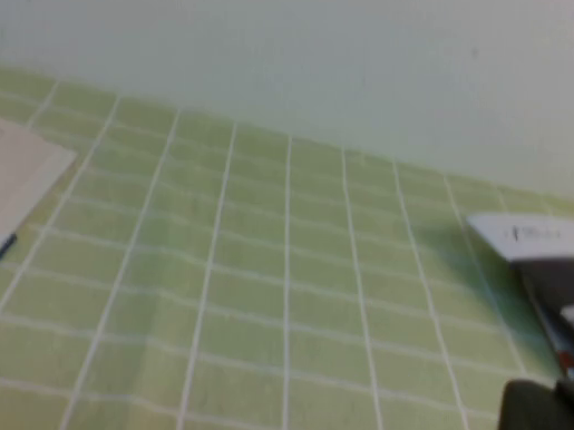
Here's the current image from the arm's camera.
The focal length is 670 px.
**Question:** I'm trying to figure out if point 185,235 or point 217,82 is closer to the camera. Which? Answer in a sentence.
**Answer:** That would be point 185,235.

**Question:** Quick one: point 311,322 nearer the lens than point 406,20?
**Answer:** Yes.

**Question:** Okay, point 373,191 versus point 76,270: which one's closer to the camera? Tell me briefly.
**Answer:** Point 76,270.

